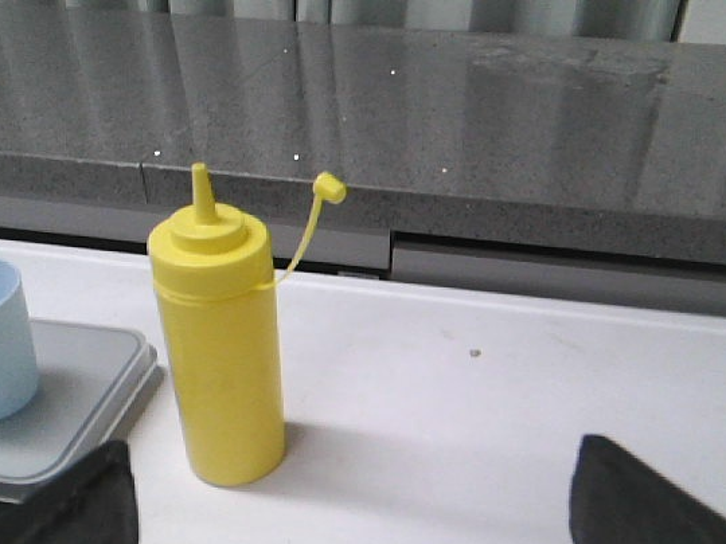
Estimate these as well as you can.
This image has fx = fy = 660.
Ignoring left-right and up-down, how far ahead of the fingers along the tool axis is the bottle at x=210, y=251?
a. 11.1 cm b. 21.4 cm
b
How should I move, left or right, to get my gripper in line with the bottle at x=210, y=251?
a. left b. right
a
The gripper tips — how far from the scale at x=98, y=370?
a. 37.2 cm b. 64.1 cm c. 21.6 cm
a
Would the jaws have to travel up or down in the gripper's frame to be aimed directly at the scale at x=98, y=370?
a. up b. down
b
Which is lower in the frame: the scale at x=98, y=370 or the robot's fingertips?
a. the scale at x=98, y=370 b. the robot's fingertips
b
